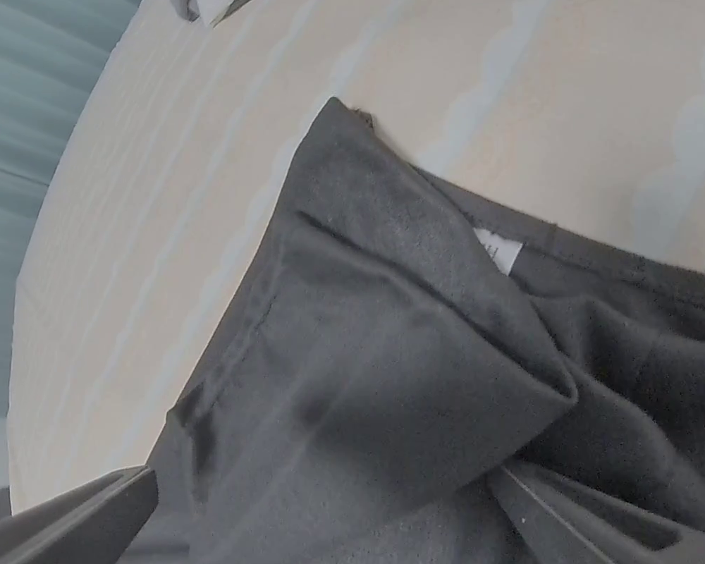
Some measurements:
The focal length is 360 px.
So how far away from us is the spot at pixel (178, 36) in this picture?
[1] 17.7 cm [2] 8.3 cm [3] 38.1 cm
3
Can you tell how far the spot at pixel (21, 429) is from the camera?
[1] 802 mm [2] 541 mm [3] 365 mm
2
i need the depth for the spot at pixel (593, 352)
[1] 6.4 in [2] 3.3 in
2
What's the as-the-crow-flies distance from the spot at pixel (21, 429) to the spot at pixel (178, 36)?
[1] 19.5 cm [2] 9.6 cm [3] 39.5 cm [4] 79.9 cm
4
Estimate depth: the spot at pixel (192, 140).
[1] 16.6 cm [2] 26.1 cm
2
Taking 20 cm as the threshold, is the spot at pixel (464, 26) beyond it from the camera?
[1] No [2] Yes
1
